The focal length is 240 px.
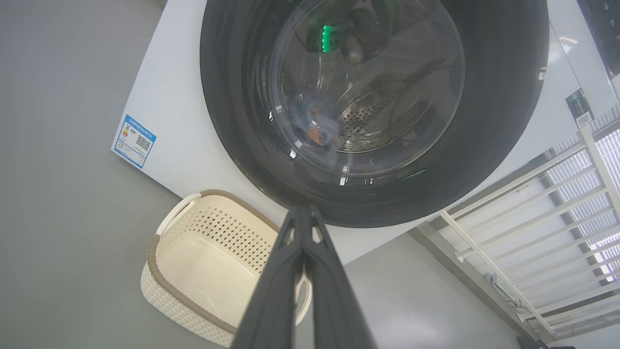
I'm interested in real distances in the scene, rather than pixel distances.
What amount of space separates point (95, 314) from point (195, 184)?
0.280m

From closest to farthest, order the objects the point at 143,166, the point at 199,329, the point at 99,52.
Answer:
1. the point at 199,329
2. the point at 143,166
3. the point at 99,52

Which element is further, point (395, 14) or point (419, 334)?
point (419, 334)

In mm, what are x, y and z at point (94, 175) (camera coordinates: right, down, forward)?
(-453, -27, 468)

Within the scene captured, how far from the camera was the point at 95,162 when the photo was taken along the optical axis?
483mm

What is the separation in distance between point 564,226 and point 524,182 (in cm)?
47.5

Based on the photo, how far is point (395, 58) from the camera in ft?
1.116

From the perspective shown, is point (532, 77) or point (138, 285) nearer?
point (532, 77)

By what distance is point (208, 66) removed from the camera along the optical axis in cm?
34.9

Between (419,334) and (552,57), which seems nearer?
(552,57)

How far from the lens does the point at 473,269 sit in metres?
1.849

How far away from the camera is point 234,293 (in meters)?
0.536

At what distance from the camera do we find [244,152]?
16.49 inches

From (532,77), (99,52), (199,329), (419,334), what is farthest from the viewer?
(419,334)

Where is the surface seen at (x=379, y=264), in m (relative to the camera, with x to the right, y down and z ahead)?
(0.301, 0.351, 1.073)

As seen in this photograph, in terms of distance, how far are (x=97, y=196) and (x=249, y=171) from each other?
316mm

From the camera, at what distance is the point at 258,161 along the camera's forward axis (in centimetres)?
42.7

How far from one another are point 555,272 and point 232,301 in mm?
2375

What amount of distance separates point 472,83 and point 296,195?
0.331m

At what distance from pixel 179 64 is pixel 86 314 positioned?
0.422 metres

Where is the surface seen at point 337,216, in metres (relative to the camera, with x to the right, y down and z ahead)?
(0.049, 0.058, 0.465)

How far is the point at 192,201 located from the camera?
0.438 metres

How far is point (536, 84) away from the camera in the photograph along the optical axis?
0.297 m
